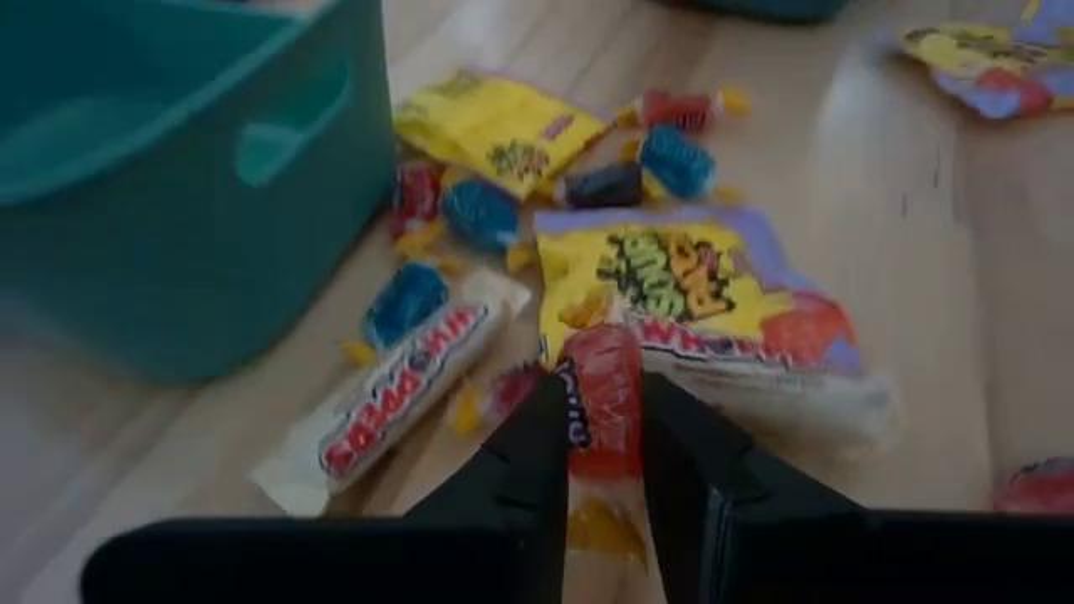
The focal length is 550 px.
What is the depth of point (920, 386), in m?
0.15
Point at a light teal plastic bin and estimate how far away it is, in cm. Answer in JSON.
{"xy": [198, 145], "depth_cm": 11.0}
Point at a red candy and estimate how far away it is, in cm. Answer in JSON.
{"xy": [415, 202], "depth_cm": 18.9}
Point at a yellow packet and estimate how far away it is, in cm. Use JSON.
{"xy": [497, 128], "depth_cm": 21.7}
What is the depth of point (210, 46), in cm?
21.5
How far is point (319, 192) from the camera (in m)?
0.15
